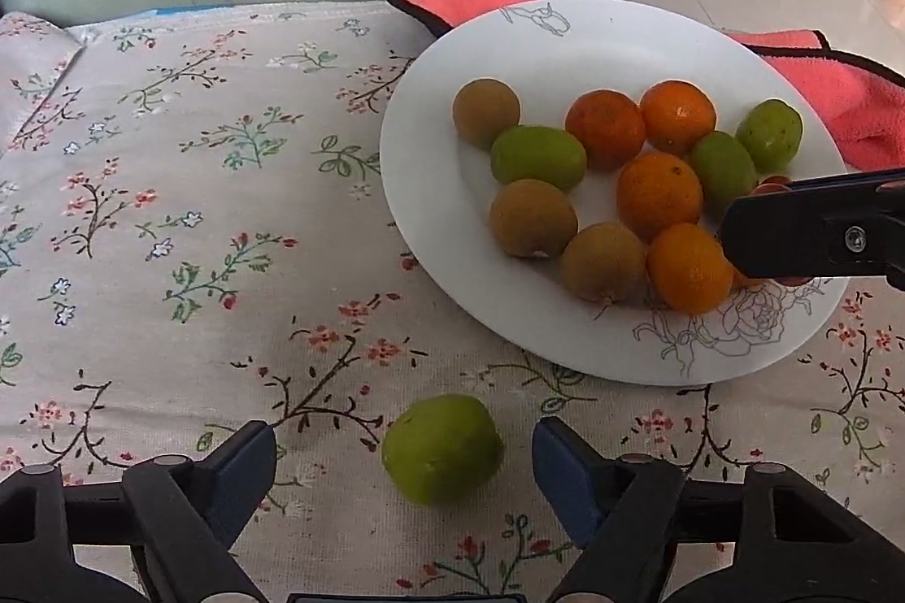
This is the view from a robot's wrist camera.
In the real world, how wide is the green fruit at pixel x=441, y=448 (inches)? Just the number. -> 1.2
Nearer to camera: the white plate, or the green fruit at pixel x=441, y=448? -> green fruit
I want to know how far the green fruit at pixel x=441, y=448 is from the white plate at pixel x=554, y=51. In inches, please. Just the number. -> 7.9
